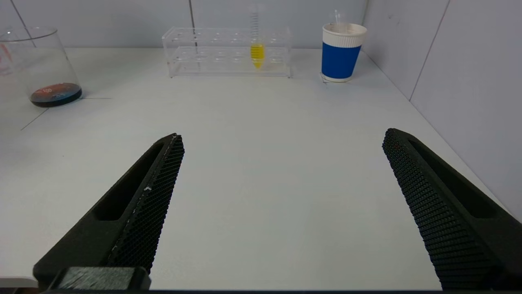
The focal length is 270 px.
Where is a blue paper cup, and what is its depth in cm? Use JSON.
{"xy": [343, 35], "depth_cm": 44.1}
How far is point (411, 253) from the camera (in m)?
0.230
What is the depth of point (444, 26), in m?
0.360
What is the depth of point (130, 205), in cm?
8.2
